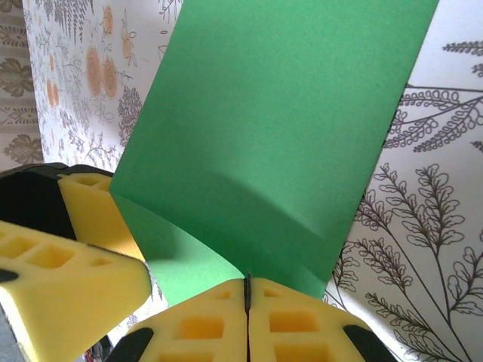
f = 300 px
[INFO] the green paper at 252,151 observed depth: 10.7 cm
[INFO] the green paper at 252,151 alignment move from the gripper's centerline: right 0.2 cm, up 3.6 cm
